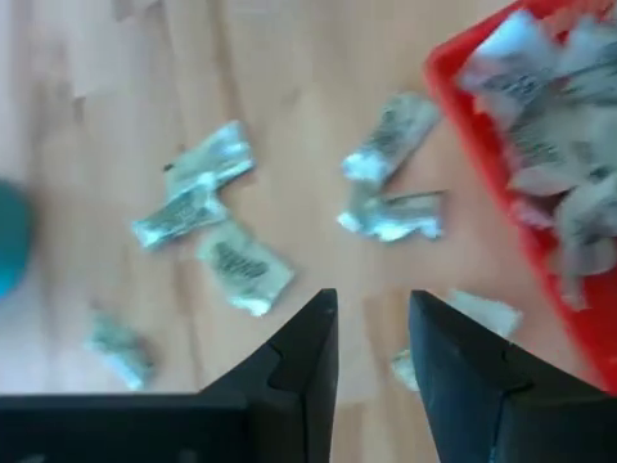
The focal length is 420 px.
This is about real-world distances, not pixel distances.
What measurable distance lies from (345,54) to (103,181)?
180 mm

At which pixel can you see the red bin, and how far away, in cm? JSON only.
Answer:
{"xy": [563, 193], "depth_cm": 15.7}

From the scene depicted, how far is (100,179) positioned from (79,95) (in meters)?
0.072

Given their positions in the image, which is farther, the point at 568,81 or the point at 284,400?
the point at 568,81

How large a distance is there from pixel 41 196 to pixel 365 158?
240mm

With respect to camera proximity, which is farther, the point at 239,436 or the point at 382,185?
the point at 382,185

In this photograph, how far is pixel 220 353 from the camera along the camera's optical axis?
0.234 meters

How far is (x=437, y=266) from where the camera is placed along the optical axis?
0.648ft

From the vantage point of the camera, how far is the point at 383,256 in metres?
0.208

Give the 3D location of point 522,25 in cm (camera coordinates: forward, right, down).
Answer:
(14.7, 7.8, -7.6)

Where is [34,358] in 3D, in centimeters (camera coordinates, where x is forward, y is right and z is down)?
(28.6, -18.1, 8.4)

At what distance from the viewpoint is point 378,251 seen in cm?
21.0

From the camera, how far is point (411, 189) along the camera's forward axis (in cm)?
20.8

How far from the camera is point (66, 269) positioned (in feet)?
0.945

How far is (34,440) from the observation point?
37 millimetres

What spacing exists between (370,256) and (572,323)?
0.101m

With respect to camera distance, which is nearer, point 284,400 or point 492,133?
point 284,400

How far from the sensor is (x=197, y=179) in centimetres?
25.2
